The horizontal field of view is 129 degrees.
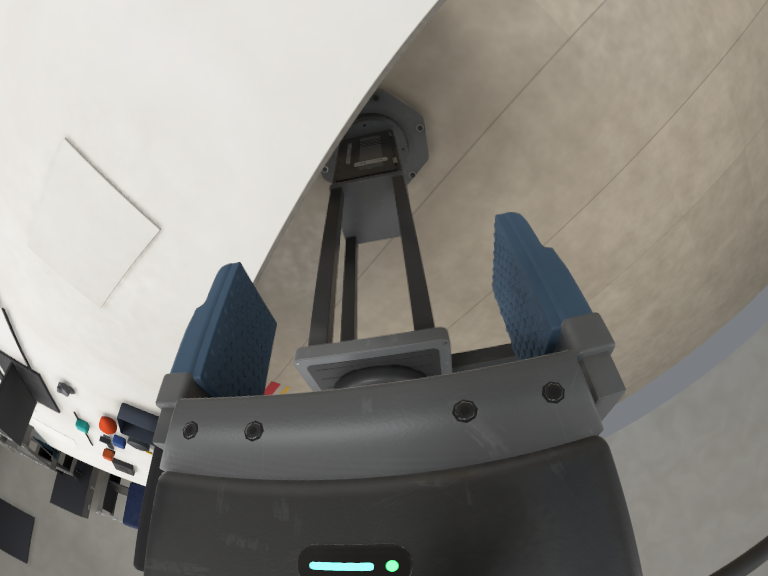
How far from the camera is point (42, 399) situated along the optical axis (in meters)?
0.809

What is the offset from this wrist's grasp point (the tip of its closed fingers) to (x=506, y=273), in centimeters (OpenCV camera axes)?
(4.6, 0.0, -2.0)

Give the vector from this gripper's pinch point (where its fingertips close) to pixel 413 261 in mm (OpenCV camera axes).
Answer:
(48, -34, 368)

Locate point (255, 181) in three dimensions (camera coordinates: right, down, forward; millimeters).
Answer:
(-149, -124, 365)

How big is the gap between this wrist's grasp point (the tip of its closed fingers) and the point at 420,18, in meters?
0.278

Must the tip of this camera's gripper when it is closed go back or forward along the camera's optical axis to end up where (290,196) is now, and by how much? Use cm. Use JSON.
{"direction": "forward", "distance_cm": 25.2}

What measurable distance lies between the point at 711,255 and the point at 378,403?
2.627 meters

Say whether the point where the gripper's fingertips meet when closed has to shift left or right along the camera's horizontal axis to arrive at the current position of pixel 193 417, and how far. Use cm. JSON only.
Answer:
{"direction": "left", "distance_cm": 4.0}

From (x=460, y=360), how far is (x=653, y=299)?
83.95 inches

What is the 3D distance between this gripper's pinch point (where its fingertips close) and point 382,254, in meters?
1.322

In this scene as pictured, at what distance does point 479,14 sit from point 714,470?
16.634ft

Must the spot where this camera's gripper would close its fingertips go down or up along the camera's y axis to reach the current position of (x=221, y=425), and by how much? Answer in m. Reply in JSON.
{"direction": "down", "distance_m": 0.036}

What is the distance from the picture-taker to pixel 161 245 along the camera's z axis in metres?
0.415

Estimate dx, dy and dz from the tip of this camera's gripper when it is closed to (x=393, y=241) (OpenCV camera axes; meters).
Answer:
(0.044, -0.187, 1.270)

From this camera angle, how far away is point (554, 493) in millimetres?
44

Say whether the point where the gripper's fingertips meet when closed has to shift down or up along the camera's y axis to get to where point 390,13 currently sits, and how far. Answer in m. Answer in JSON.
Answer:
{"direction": "up", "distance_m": 0.250}

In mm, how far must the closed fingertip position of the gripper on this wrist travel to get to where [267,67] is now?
280

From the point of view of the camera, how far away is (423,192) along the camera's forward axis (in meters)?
1.246

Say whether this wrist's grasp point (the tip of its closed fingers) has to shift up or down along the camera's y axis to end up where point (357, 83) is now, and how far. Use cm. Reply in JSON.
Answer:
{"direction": "up", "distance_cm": 19.7}

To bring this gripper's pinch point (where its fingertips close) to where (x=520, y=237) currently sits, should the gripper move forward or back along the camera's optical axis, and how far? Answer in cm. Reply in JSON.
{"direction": "back", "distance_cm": 3.0}
